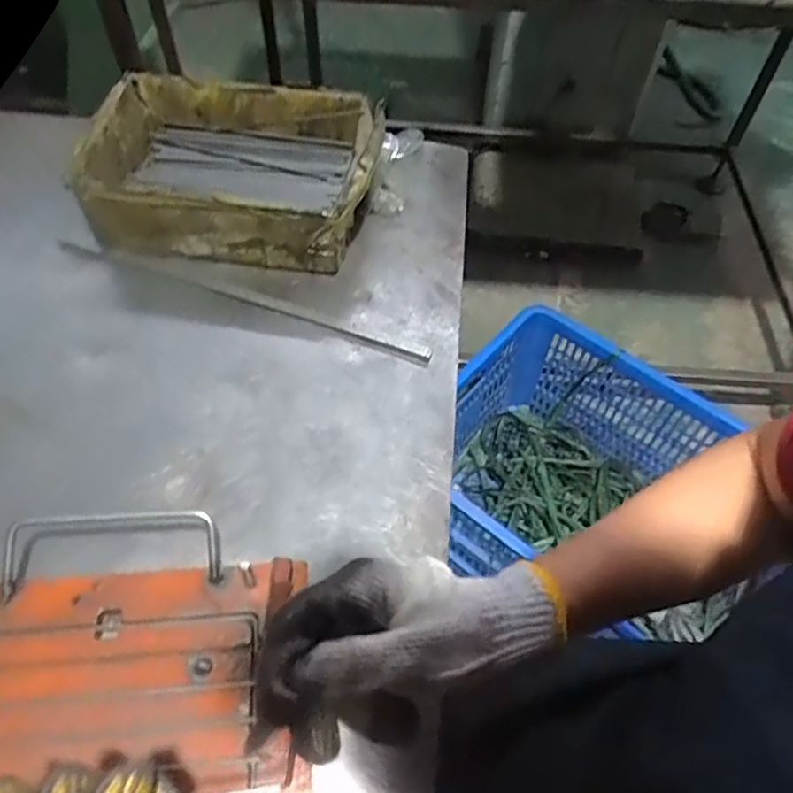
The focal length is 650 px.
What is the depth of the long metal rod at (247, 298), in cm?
56.7
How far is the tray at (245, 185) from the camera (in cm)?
60.5
